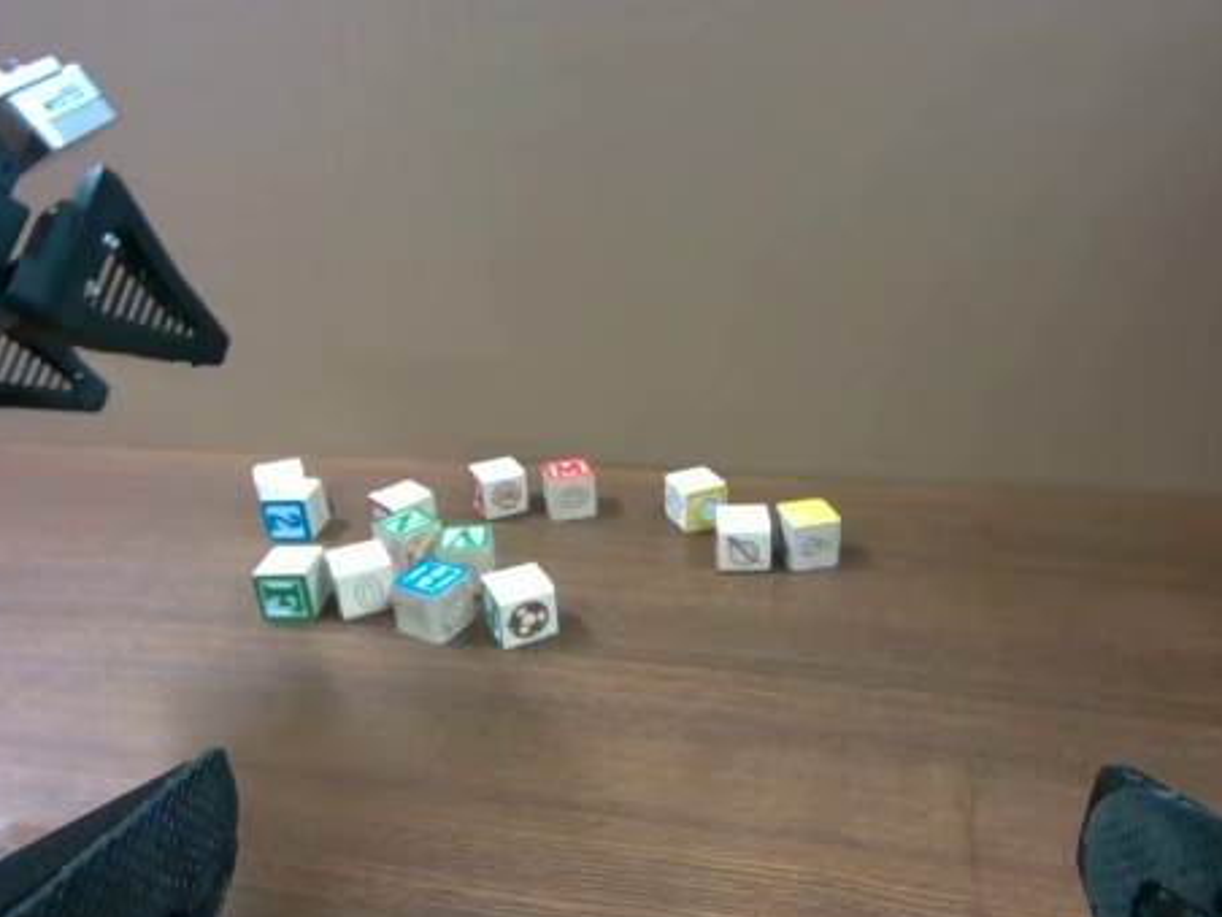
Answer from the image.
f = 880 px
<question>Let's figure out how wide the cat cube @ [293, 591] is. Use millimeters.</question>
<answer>Close to 37 millimeters.</answer>
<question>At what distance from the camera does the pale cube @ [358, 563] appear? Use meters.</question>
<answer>I'd estimate 0.467 meters.</answer>
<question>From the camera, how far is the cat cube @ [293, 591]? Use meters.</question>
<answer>I'd say 0.465 meters.</answer>
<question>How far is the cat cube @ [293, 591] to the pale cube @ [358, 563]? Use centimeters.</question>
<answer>Estimated: 3.7 centimeters.</answer>
